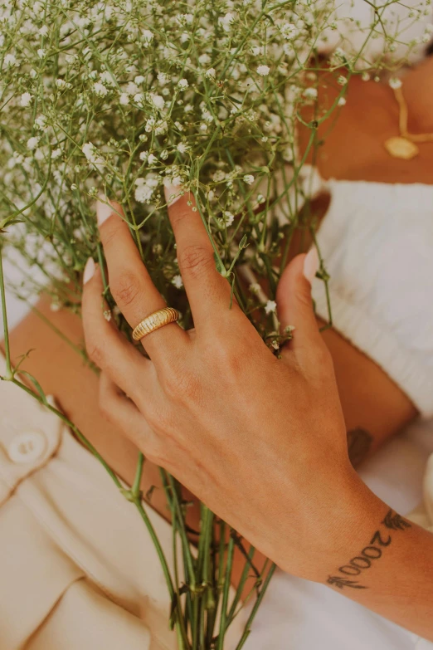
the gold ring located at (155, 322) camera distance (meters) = 0.246
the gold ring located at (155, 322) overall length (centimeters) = 2.0
